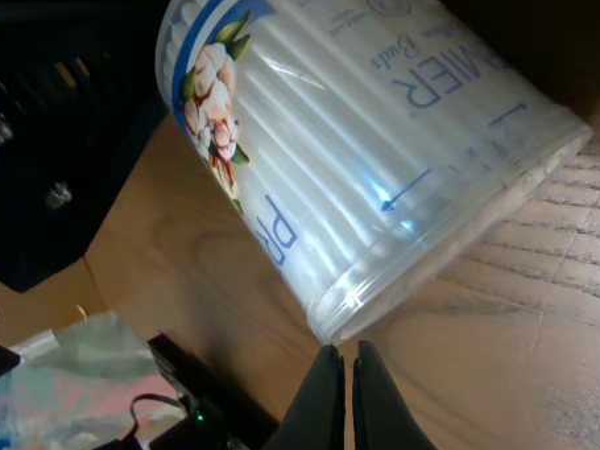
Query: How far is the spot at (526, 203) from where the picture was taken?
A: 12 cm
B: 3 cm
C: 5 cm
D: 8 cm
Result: A
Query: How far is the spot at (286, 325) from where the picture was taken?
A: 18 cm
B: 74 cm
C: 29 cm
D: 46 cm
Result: C
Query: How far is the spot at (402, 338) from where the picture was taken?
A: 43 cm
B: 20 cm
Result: B
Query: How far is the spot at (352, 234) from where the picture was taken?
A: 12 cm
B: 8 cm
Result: B
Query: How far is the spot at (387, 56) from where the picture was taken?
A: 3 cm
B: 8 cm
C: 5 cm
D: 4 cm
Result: B
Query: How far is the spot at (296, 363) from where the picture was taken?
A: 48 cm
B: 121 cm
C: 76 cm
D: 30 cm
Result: D
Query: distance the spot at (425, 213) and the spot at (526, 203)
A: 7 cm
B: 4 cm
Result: A
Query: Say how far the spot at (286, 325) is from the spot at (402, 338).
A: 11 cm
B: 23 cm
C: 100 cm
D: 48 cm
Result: A
